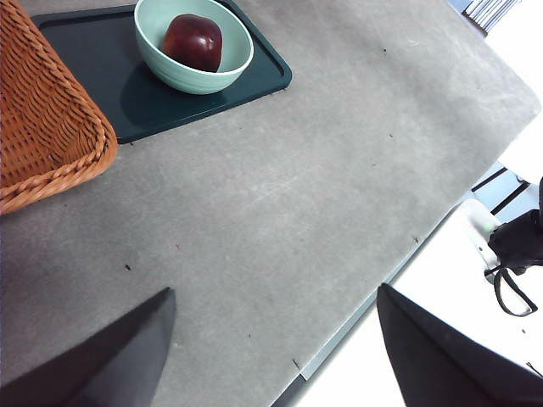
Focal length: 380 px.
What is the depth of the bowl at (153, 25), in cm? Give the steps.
Physical size: about 11.7 cm
Edges: (139, 47), (254, 47)
Size in pixels = 254 - 139 = 115 px
Depth = focal length * physical size / size in pixels = 380 * 11.7 / 115 = 38.7 cm
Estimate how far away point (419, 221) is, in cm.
47.9
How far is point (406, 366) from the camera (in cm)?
10.0
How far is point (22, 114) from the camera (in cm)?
32.2
